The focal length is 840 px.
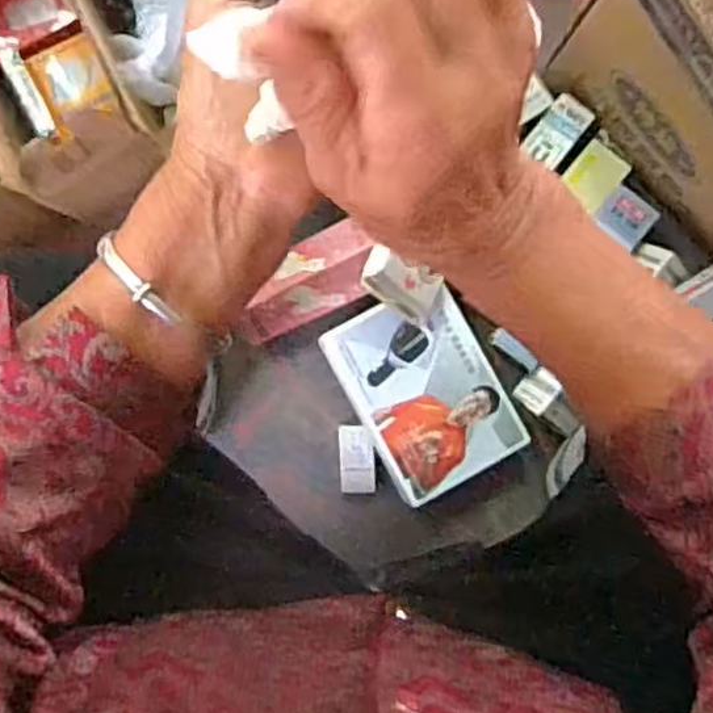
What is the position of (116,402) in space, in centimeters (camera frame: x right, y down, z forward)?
(-8.9, 1.6, 30.8)

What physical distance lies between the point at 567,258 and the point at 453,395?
0.474 metres

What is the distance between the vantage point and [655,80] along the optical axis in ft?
1.983

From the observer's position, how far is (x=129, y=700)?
28.5cm

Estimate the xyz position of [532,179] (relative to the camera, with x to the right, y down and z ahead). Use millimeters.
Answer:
(59, -60, 282)

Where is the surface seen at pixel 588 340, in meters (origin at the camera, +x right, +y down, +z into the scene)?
(0.079, -0.006, 0.291)

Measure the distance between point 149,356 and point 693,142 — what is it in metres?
0.482

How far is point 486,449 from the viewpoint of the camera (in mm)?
755

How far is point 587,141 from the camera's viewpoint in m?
0.749

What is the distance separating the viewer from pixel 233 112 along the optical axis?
28.7 cm

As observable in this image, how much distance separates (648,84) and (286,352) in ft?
1.263

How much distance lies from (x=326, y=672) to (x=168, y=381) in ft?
0.394

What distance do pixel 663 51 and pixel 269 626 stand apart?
18.20 inches

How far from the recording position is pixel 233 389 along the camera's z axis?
79.5 cm

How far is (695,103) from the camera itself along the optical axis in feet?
1.901

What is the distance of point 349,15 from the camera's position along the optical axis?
0.672ft

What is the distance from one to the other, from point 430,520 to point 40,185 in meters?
0.456

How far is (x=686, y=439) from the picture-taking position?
0.952 feet
